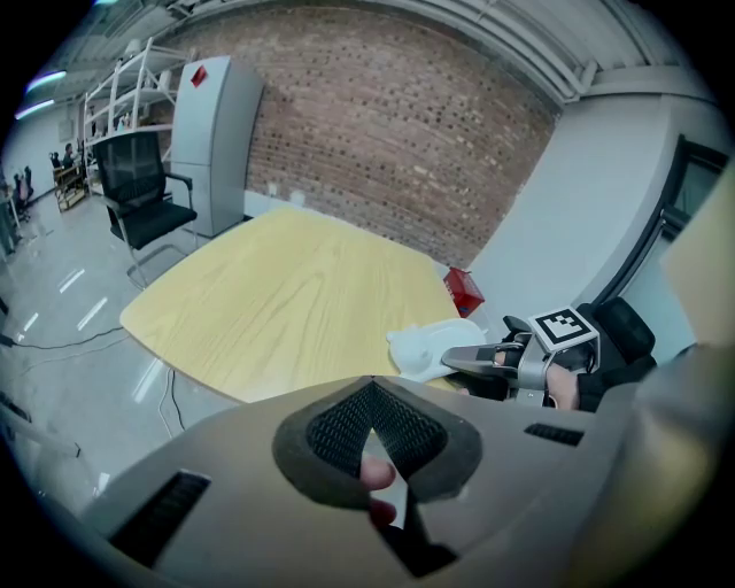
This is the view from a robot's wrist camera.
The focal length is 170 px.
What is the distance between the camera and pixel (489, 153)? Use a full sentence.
Pixel (489, 153) lies at roughly 42.2 in from the camera.
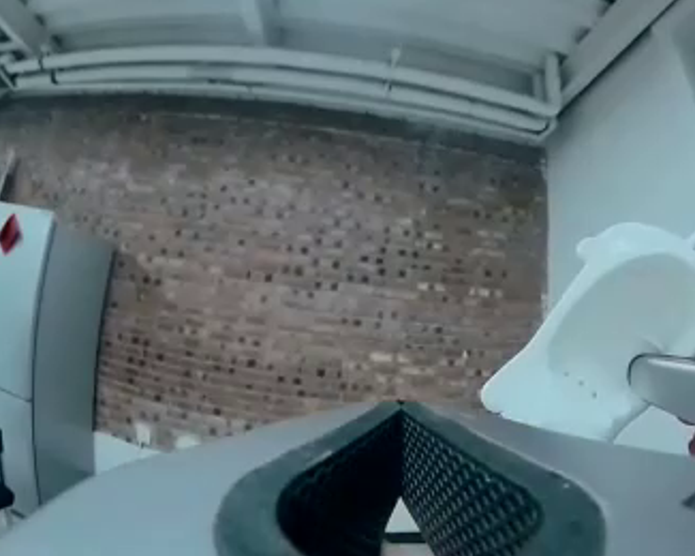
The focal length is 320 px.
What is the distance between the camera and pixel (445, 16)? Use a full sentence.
Pixel (445, 16) lies at roughly 51.1 in from the camera.
